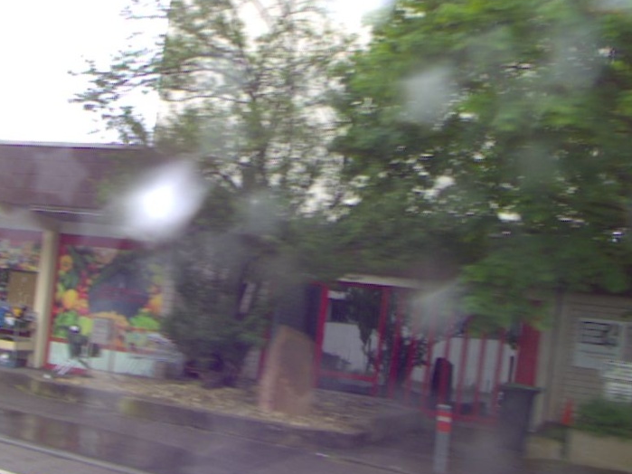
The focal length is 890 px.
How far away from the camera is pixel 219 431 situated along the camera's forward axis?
38.9 ft

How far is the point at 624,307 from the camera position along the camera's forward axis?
763 inches

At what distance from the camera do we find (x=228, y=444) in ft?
37.0

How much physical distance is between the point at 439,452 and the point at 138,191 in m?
5.84

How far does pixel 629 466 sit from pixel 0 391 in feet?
30.9

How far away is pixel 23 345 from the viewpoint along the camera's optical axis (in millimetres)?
16938

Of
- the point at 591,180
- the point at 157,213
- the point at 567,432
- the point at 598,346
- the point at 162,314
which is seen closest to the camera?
the point at 591,180

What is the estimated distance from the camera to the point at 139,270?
17.2 meters

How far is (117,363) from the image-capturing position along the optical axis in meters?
17.1

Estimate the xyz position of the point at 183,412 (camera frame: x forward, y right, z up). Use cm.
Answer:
(1205, -185, -233)

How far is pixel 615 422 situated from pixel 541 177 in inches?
153

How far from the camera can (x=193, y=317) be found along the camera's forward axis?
13671 mm

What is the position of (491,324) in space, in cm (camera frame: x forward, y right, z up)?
(1354, 252, -126)

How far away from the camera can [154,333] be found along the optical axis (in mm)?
16574

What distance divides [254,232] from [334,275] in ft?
4.27

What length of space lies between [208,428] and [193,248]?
4.43 m

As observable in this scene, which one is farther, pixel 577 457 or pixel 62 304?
pixel 62 304

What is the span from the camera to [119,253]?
683 inches

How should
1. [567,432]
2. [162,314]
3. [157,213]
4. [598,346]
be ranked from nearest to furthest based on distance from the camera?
[157,213] → [567,432] → [162,314] → [598,346]

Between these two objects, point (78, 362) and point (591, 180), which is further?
point (78, 362)

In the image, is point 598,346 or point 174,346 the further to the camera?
point 598,346

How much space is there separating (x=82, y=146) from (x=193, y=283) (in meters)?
3.33

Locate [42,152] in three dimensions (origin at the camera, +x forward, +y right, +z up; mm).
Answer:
(15548, -4858, 1458)
